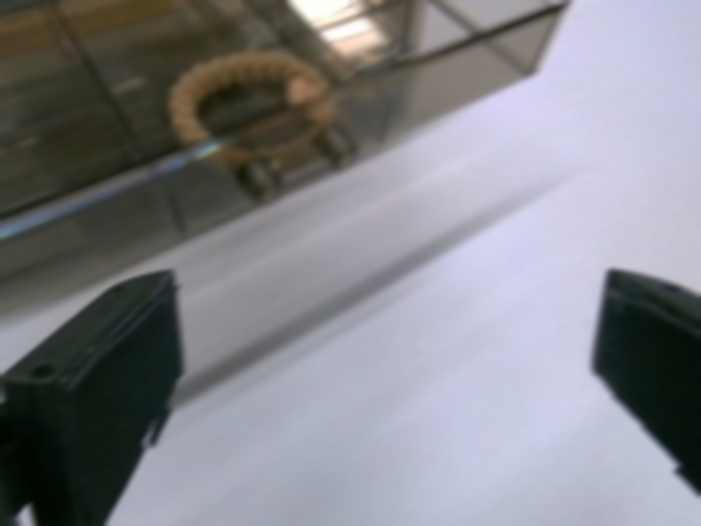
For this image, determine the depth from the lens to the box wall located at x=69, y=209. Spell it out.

Eleven centimetres

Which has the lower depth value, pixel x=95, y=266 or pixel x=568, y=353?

Pixel x=95, y=266

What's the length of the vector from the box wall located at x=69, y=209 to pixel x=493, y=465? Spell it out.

Sixteen centimetres

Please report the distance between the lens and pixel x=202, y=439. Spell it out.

Seventeen centimetres

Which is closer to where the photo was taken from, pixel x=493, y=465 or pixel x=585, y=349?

Pixel x=493, y=465

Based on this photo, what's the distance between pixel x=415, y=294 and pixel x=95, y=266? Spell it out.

Thirteen centimetres

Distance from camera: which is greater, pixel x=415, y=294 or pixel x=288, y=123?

Pixel x=415, y=294

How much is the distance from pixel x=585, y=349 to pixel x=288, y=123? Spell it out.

Fifteen centimetres

